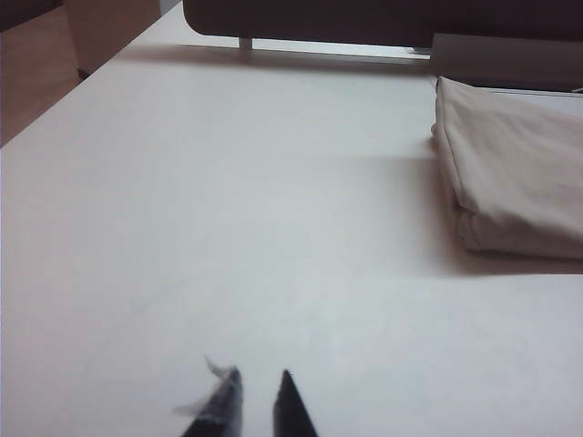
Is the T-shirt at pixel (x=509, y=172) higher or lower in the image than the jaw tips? higher
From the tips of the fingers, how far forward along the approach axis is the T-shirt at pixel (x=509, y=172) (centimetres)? 25.5
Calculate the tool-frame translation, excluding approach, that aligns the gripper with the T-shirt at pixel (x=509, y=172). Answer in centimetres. right by 18.0, down by 5.3
